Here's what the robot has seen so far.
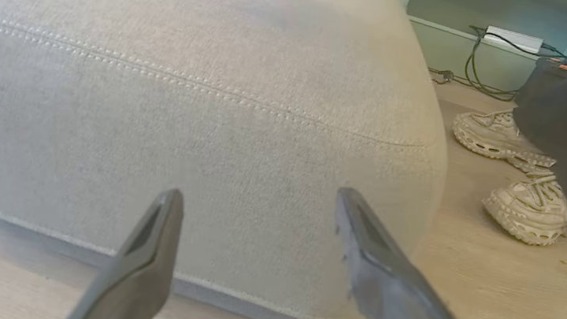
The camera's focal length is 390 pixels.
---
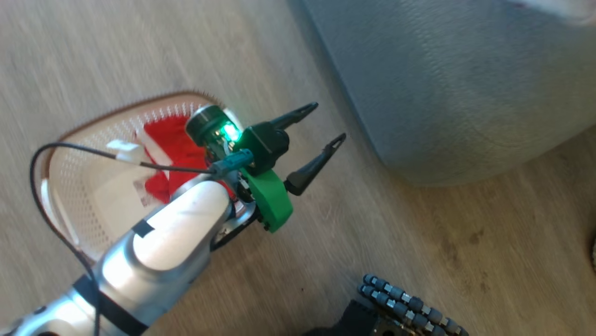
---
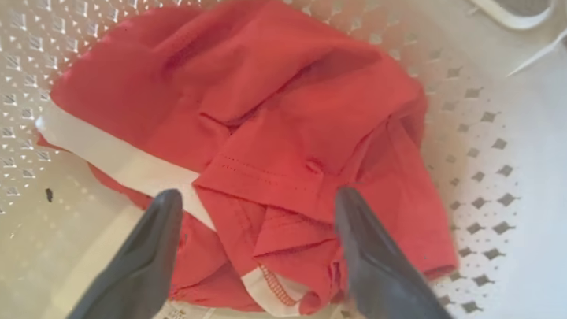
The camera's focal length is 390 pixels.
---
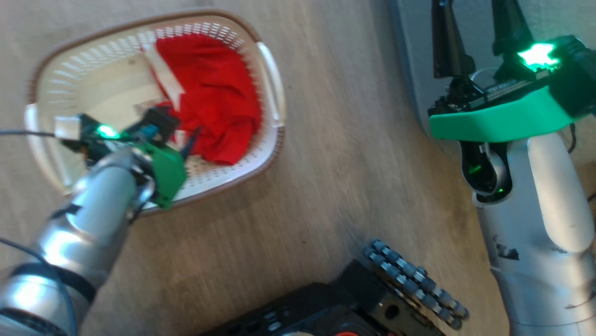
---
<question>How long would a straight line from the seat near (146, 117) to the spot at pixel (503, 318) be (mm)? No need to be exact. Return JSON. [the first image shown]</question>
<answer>{"value_mm": 672}</answer>
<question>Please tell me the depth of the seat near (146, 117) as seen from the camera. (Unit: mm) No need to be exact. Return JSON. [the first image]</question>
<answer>{"value_mm": 326}</answer>
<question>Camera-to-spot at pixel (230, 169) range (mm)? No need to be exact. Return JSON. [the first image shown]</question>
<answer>{"value_mm": 335}</answer>
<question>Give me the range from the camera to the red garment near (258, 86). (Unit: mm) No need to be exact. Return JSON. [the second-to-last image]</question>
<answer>{"value_mm": 197}</answer>
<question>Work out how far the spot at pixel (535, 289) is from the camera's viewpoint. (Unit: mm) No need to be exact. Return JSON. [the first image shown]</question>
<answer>{"value_mm": 747}</answer>
